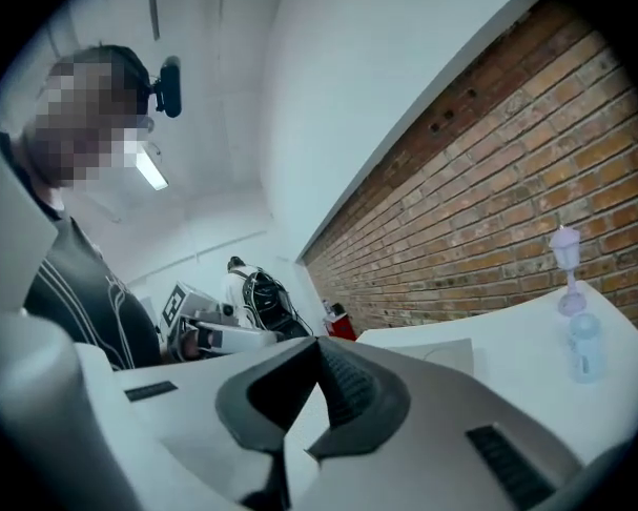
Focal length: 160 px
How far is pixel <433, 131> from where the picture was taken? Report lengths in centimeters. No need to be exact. 42cm
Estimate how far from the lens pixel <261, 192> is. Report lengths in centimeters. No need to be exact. 266cm
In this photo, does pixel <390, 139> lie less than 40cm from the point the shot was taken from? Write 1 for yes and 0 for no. 0
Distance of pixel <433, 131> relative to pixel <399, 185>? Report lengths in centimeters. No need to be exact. 27cm
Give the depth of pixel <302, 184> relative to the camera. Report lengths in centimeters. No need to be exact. 125cm
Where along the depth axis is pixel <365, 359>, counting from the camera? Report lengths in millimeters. 70mm
